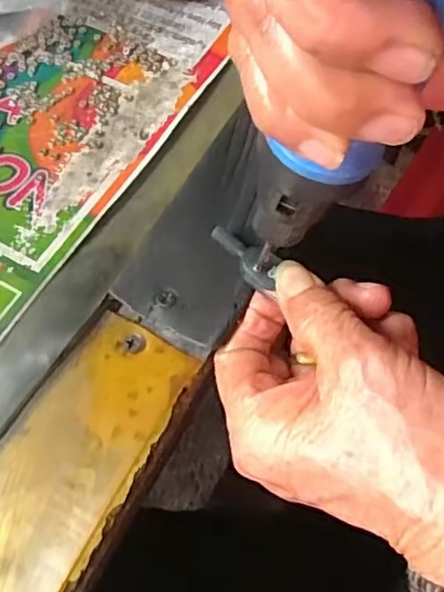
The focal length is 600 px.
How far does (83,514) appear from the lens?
215 millimetres

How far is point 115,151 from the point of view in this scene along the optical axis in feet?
0.91

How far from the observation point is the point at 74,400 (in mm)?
236

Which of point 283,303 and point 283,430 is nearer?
point 283,430

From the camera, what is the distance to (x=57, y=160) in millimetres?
277

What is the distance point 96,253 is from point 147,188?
0.131 ft

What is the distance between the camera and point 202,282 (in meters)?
0.24

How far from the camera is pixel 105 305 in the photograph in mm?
245

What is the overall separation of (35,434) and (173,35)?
21.4 cm

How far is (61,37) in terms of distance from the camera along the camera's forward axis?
31.0 centimetres

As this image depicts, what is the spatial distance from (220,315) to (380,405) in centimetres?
7.5

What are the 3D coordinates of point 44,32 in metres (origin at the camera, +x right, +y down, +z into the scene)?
(-0.100, -0.147, 0.311)

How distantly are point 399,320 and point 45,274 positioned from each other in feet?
0.46

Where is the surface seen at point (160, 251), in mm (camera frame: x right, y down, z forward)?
(-27, -20, 248)

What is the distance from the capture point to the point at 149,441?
0.753 feet

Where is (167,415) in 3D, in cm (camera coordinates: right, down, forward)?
(-2.1, 4.2, 23.4)

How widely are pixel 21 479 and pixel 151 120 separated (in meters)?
0.17

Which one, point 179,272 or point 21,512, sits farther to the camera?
point 179,272

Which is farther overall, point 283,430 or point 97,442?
point 97,442

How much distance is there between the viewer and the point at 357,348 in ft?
0.64

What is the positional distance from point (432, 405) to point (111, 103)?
0.666 feet
